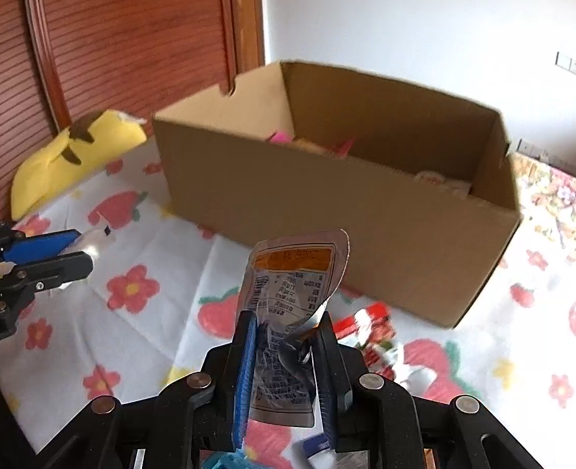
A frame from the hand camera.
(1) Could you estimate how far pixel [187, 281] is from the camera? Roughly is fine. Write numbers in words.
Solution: Twenty-seven centimetres.
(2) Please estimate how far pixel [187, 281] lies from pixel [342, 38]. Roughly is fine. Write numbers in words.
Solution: One hundred ninety-five centimetres.
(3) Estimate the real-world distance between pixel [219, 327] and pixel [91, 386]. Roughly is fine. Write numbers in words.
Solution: Twelve centimetres.
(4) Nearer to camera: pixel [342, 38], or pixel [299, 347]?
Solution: Pixel [299, 347].
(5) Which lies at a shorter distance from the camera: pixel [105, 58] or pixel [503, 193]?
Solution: Pixel [503, 193].
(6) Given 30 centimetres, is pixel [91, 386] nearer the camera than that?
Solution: Yes.
